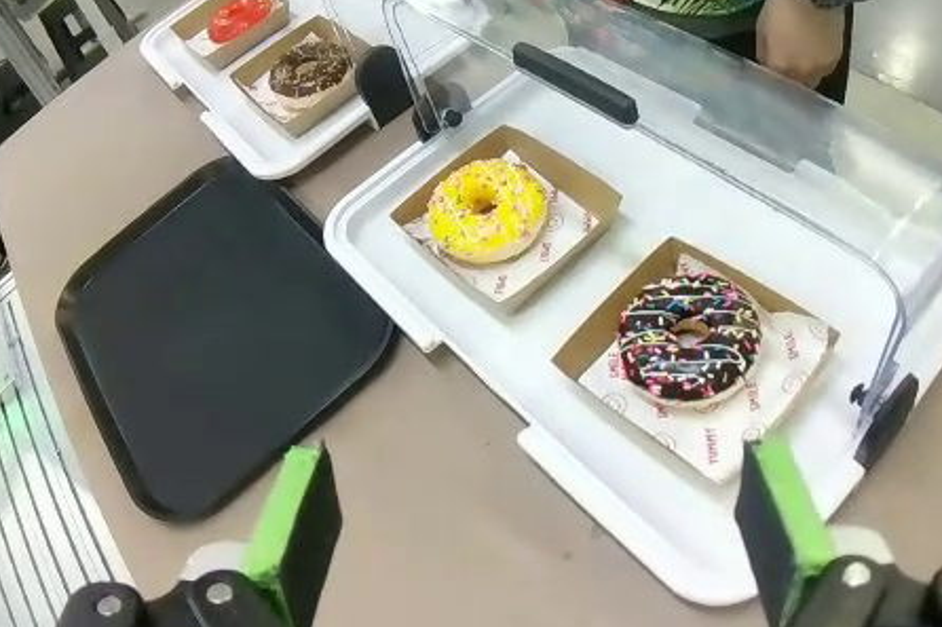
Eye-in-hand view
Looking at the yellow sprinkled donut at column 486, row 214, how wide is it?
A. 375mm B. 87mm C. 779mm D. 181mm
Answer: B
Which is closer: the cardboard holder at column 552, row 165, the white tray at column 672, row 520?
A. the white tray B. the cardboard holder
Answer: A
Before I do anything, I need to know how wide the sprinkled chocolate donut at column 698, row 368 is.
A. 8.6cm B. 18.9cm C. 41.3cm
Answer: A
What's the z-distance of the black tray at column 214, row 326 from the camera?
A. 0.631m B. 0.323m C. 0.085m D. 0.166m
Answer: A
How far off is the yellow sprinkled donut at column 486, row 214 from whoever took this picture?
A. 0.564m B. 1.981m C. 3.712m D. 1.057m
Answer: A
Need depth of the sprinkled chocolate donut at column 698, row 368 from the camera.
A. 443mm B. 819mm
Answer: A
